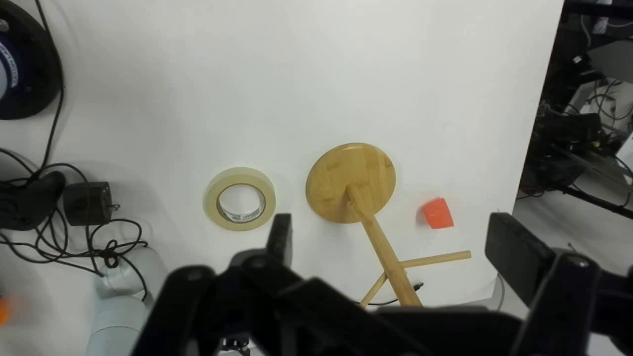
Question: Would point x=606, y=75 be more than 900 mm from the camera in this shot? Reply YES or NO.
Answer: YES

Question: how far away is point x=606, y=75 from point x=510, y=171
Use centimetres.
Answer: It's about 80.9 cm.

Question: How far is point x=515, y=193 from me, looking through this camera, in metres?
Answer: I'd say 0.738 m.

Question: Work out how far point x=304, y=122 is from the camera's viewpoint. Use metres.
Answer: Its depth is about 0.581 m.

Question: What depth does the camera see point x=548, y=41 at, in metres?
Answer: About 0.584 m.

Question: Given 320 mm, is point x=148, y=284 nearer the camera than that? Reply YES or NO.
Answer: NO

